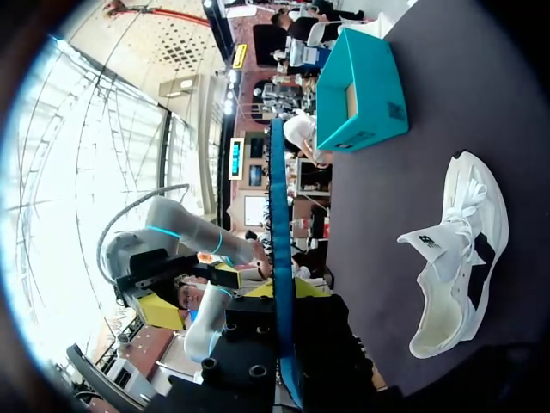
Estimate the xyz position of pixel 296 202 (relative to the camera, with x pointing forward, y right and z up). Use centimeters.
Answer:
(274.3, 13.0, 13.6)

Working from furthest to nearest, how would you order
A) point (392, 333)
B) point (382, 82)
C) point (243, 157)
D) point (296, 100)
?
point (243, 157)
point (296, 100)
point (392, 333)
point (382, 82)

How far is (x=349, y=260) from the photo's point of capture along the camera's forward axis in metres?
0.67

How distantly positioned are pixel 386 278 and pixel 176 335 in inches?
138.29

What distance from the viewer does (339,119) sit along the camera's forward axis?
0.63 metres

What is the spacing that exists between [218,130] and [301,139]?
5331 mm

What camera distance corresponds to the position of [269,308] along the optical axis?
7.5 cm

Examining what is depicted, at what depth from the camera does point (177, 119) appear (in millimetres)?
4723

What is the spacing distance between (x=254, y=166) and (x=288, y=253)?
675.7cm

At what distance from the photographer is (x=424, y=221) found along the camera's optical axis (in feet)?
0.94

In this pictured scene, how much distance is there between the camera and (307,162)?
260.2 centimetres

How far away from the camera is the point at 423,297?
26.1 cm

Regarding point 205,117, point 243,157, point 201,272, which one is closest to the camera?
point 201,272

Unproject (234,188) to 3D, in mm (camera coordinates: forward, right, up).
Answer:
(6842, -2085, 891)

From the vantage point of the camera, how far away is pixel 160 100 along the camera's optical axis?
4.04 m

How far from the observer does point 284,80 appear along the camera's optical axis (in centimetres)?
396.5

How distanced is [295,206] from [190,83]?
5544 mm

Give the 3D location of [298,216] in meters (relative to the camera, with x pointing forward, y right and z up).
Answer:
(2.754, 0.170, -0.072)

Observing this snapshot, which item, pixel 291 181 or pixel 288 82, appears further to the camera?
pixel 288 82

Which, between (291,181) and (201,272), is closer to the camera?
(201,272)

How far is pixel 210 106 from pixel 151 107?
212.9 centimetres

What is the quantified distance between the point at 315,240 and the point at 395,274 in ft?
8.39
